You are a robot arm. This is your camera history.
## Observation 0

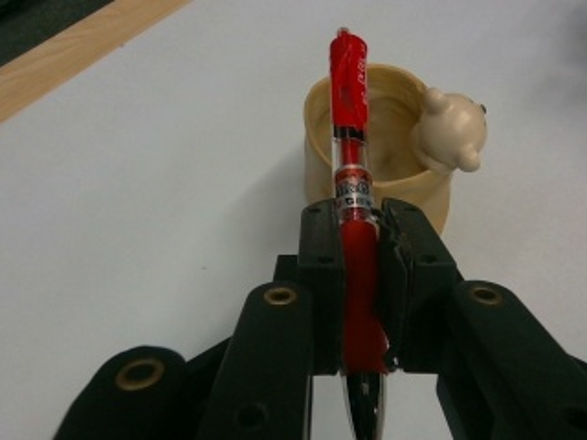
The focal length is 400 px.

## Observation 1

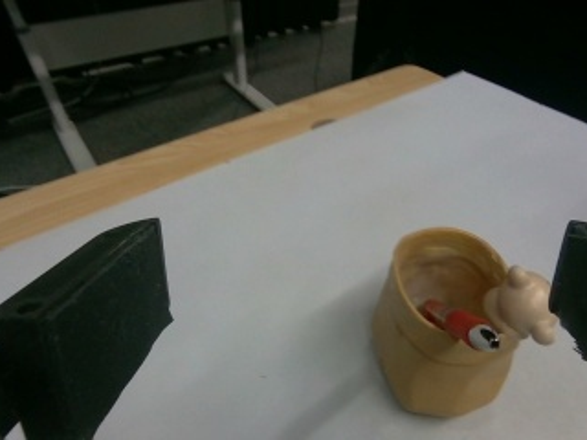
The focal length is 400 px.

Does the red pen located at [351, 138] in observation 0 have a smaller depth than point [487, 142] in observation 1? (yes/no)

Yes.

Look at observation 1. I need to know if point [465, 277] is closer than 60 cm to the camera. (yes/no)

Yes.

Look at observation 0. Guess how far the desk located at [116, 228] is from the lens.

25.9 cm.

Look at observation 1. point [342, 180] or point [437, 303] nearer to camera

Point [437, 303].

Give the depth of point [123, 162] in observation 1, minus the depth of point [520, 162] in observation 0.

19.1 cm.

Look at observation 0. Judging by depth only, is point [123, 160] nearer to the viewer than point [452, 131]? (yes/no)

No.

